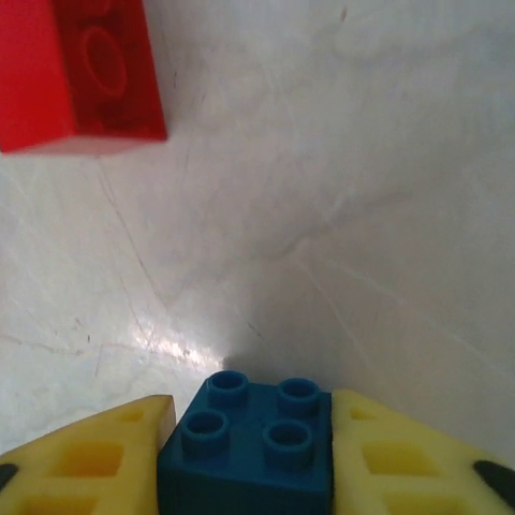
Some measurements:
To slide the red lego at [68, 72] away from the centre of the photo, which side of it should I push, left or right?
right
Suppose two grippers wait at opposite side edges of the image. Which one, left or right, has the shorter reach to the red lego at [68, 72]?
left
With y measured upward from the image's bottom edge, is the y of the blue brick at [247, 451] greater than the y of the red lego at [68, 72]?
no
